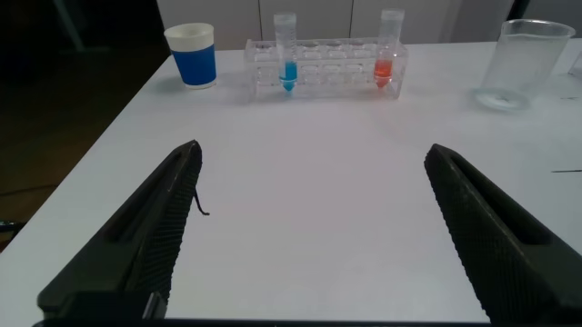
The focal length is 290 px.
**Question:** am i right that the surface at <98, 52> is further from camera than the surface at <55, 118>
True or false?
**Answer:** True.

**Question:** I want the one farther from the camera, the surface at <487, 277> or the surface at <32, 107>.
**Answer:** The surface at <32, 107>.

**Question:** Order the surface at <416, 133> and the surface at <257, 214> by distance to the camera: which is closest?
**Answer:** The surface at <257, 214>.

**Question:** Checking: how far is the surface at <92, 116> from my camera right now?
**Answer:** Around 2.01m.

